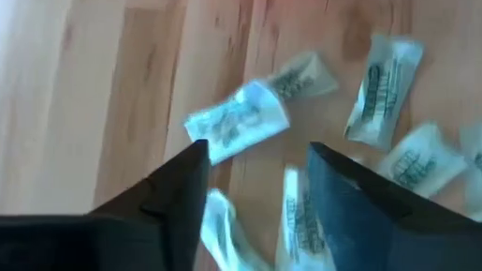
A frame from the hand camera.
[request] With this view, which vertical direction should the gripper go to line up with the packet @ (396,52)?
[reply] up
[request] Say left or right: where is the gripper relative to the packet in the picture?
[reply] left
